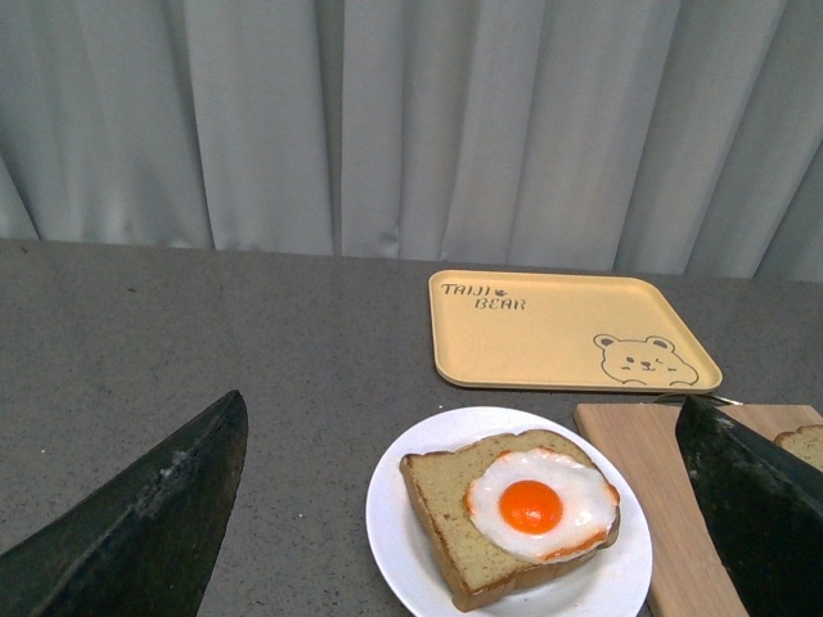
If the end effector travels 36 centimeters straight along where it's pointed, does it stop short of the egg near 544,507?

No.

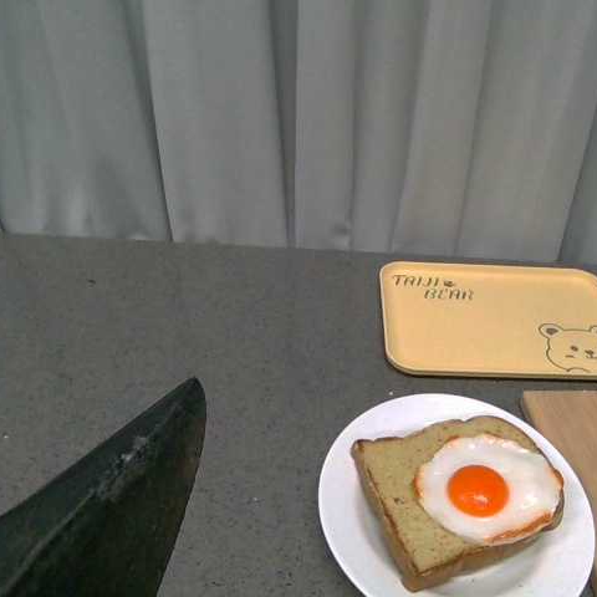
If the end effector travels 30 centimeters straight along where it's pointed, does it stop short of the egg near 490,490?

No.

